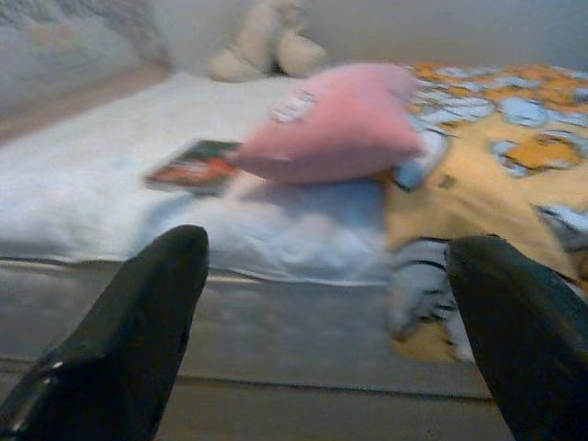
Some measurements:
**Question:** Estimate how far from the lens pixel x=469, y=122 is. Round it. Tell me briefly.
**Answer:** 83 centimetres or so.

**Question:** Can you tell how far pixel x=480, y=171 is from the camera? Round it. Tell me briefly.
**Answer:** That's 49 centimetres.

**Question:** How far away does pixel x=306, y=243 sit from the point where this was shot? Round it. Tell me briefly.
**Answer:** 55 centimetres.

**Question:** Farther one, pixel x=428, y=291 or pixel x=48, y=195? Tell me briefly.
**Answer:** Pixel x=48, y=195 is the farther one.

